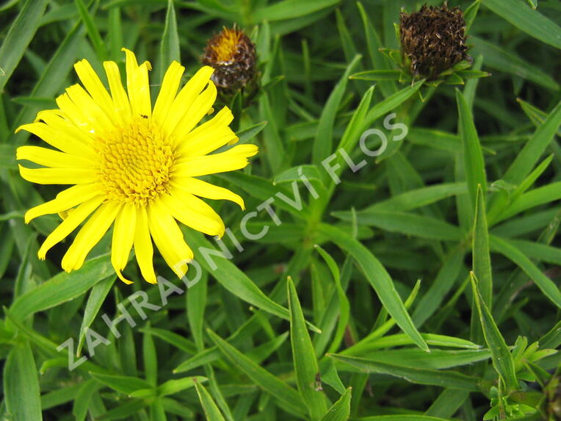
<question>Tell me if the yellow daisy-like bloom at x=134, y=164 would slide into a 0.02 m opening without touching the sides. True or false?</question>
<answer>False</answer>
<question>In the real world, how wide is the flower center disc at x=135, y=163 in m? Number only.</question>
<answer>0.013</answer>
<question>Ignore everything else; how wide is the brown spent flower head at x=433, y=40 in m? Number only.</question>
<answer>0.013</answer>
